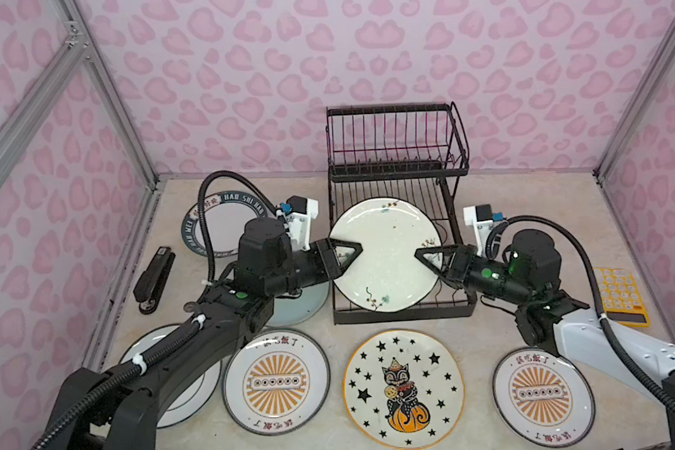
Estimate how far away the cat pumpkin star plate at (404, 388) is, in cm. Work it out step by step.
True size ≈ 21.1 cm
Edges: (404, 329), (404, 448)
Size in pixels = 448 − 329 = 119 px
Focal length ≈ 470 px
Distance from the camera = focal length × true size / size in pixels = 470 × 21.1 / 119 = 83.3 cm
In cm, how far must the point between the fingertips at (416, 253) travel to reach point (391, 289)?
7.7
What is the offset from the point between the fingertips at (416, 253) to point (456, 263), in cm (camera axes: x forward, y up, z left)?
-5.3, -1.1, -5.7
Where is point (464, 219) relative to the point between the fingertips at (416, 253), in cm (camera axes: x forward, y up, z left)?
-2.6, 5.9, -7.7
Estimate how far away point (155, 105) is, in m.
1.10
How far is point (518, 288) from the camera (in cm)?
71.7
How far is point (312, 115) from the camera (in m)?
1.13
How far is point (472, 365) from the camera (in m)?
0.91
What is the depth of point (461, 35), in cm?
98.9
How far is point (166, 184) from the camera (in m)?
1.23
